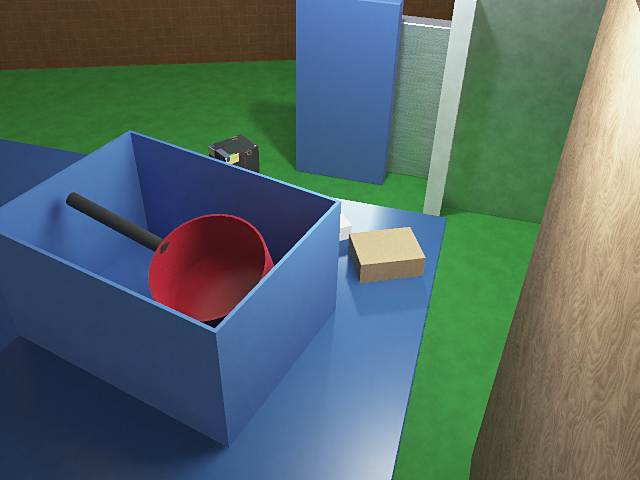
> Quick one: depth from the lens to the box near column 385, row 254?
I'd say 43.3 in.
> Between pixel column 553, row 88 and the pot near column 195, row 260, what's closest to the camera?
Going with the pot near column 195, row 260.
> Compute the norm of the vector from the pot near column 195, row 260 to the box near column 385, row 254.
Approximately 12.9 in.
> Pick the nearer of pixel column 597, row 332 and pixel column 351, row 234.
It looks like pixel column 597, row 332 is nearer.
